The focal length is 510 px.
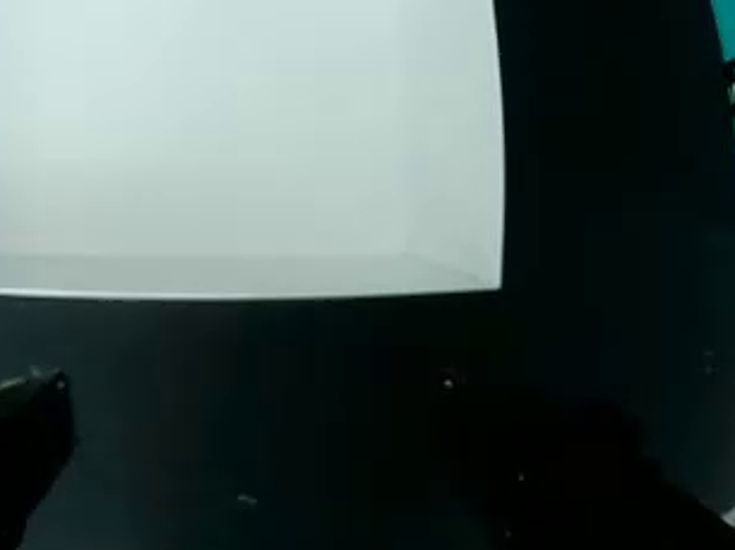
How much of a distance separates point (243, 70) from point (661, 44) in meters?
0.397

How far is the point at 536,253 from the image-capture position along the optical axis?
1.276 ft

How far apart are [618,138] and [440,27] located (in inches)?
8.73

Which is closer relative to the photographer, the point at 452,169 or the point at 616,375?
the point at 452,169

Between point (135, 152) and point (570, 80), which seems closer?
point (135, 152)

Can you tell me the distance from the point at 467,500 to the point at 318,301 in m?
0.227

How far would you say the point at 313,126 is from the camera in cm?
33.5

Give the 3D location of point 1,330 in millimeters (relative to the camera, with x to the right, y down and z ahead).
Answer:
(-261, 50, 300)

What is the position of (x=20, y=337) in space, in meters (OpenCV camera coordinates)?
(-0.246, 0.054, 0.304)

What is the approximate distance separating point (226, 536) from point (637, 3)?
59.3 centimetres

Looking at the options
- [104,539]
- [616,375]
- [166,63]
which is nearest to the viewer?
[166,63]

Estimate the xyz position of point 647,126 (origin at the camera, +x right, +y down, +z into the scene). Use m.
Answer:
(0.265, -0.122, 0.404)

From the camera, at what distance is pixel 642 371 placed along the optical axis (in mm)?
437

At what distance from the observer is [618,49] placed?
1.271 ft

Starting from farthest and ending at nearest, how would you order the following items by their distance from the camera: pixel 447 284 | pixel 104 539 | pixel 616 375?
pixel 616 375, pixel 104 539, pixel 447 284

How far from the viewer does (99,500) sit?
337 mm

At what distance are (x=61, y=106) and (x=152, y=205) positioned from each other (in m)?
0.099

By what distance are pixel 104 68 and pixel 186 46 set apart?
6.0cm

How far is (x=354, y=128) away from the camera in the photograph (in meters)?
0.341

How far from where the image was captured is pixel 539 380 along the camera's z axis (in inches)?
16.01

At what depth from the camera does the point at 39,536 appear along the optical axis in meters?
0.330

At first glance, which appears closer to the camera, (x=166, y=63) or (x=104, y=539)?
(x=166, y=63)

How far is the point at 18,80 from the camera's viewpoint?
278 millimetres
